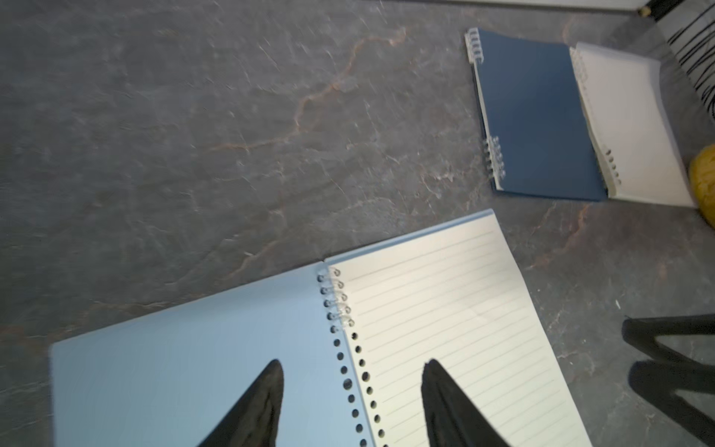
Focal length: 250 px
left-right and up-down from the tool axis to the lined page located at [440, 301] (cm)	8 right / 7 down
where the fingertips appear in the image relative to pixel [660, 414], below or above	above
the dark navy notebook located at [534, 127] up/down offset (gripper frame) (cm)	5 up
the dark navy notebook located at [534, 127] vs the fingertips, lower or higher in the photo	higher
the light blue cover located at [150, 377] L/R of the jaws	left
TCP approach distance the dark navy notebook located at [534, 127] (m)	0.25
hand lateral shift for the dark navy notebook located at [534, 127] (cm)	22 right
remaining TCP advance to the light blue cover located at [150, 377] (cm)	4
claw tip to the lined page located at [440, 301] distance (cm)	15
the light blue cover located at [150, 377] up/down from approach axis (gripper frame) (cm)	7 down
